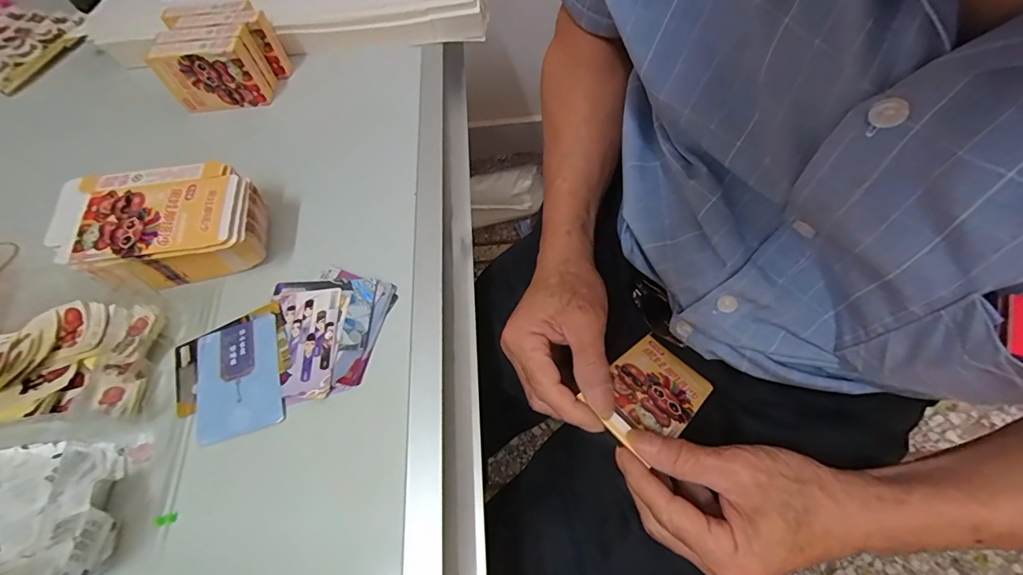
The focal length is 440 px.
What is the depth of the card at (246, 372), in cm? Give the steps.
Opposite edges: (238, 323), (238, 436)
Physical span ≈ 8.4 cm
Span in the image = 436 − 323 = 113 px
Distance = focal length × physical span ÷ span in the image = 440 × 8.4 ÷ 113 = 32.7 cm
